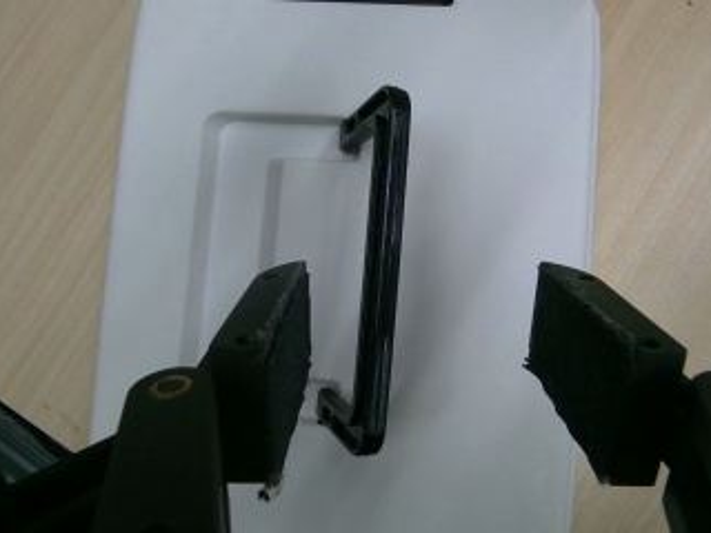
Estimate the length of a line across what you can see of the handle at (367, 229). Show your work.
Actual span: about 10.6 cm
Opposite edges: (349, 451), (379, 90)
Span in pixels = sqrt((379 - 349)^2 + (451 - 90)^2) = 362 px
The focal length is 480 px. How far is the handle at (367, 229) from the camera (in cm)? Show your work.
Distance = focal length * actual span / span in pixels = 480 * 10.6 / 362 = 14.1 cm
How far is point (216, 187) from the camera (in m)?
0.182
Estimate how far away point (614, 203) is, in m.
0.192
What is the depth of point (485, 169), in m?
0.174
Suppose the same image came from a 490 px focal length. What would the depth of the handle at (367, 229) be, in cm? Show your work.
Distance = focal length * actual span / span in pixels = 490 * 10.6 / 362 = 14.3 cm
